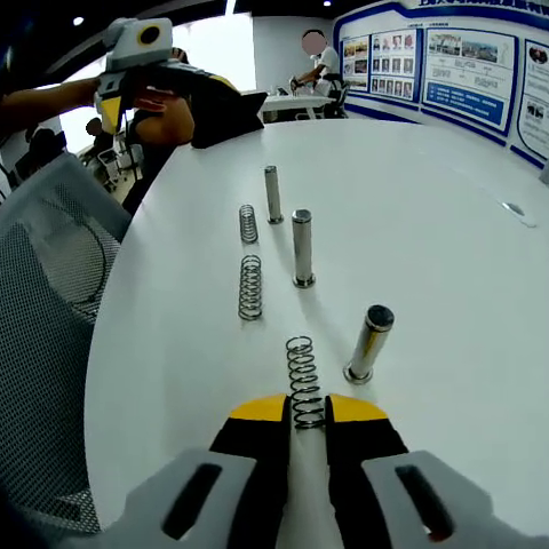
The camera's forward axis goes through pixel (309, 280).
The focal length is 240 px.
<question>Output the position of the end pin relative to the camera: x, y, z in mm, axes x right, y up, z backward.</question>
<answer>24, -24, -94</answer>
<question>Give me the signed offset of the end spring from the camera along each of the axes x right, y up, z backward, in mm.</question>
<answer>-3, -57, -127</answer>
